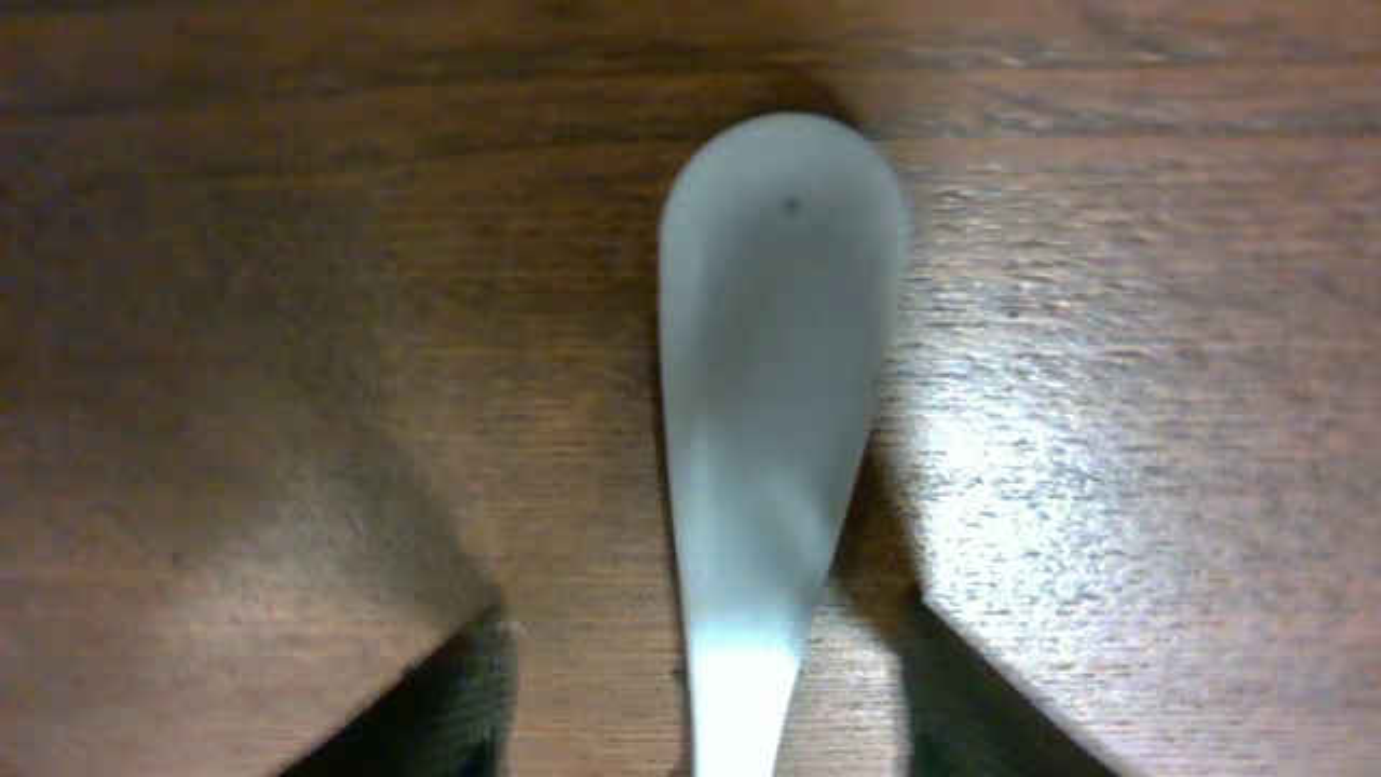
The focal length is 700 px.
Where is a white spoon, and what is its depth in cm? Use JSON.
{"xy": [784, 216], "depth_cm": 6.1}
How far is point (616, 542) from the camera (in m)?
0.090
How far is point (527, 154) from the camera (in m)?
0.065
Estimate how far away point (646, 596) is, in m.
0.095
